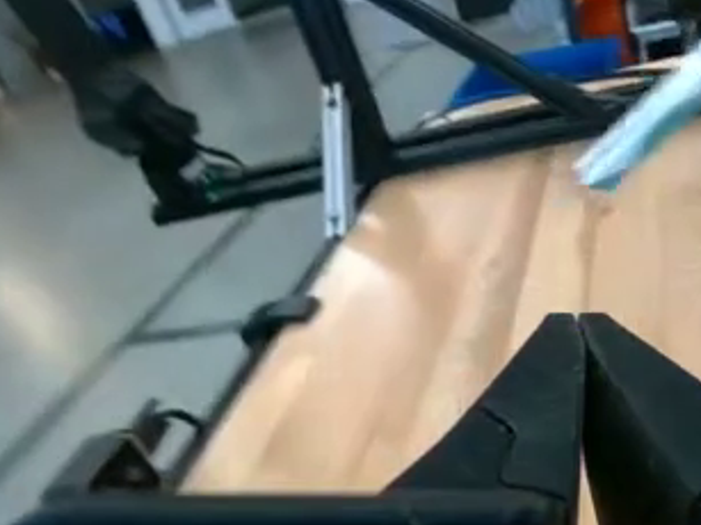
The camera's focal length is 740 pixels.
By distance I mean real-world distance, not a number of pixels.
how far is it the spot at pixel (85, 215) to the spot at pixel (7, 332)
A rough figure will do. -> My estimate is 1.2 m.
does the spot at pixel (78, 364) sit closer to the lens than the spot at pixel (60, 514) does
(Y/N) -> N
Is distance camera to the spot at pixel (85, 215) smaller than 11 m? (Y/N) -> Y
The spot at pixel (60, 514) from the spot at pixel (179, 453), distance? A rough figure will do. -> About 0.5 m.
